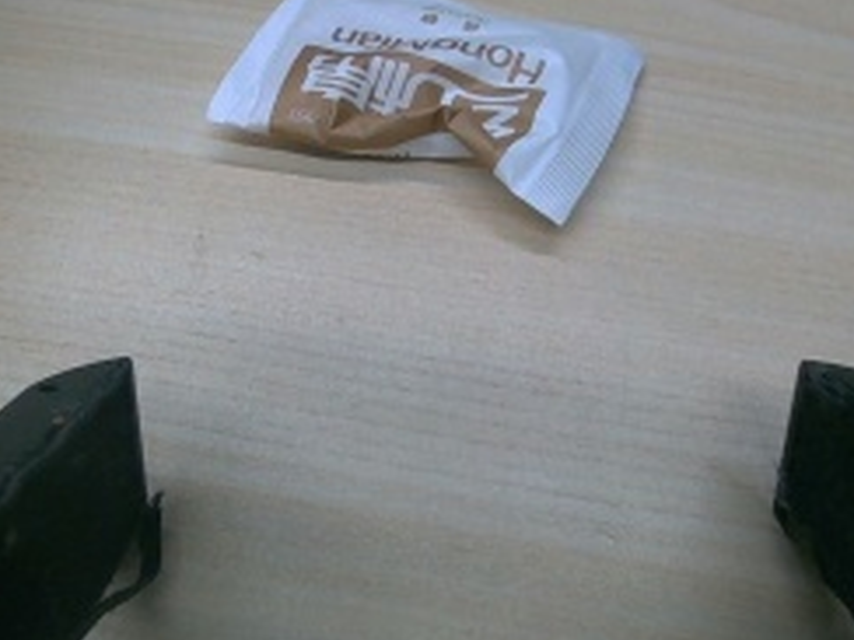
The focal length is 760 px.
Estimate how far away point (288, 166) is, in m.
0.133
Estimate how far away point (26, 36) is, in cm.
14.9
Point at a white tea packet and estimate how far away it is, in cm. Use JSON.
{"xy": [383, 71], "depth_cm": 13.2}
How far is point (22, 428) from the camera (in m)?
0.070
